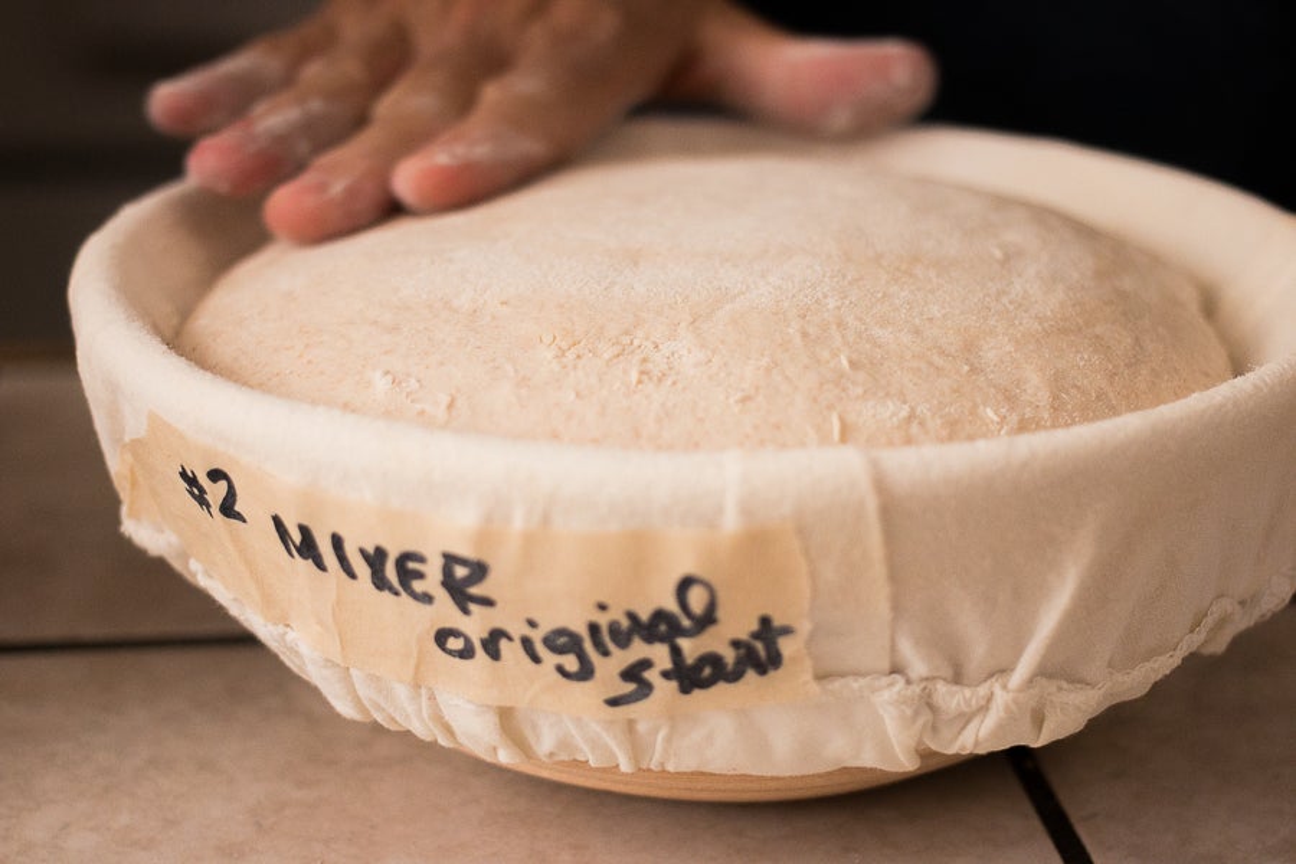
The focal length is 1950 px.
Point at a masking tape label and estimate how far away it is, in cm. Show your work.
Location: (490, 594)
Edges: (127, 513), (807, 657)
Apparent size = sqrt((807 - 127)^2 + (657 - 513)^2) = 695 px
Actual size: about 11.7 cm
Distance = focal length * actual size / apparent size = 1950 * 11.7 / 695 = 32.8 cm
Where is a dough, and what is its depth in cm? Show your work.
Location: (717, 306)
Edges: (199, 306), (1207, 320)
Apparent size = sqrt((1207 - 199)^2 + (320 - 306)^2) = 1008 px
Actual size: about 19.3 cm
Distance = focal length * actual size / apparent size = 1950 * 19.3 / 1008 = 37.3 cm
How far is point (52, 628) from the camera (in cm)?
45.3
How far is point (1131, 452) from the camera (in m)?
0.319
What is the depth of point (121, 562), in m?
0.486
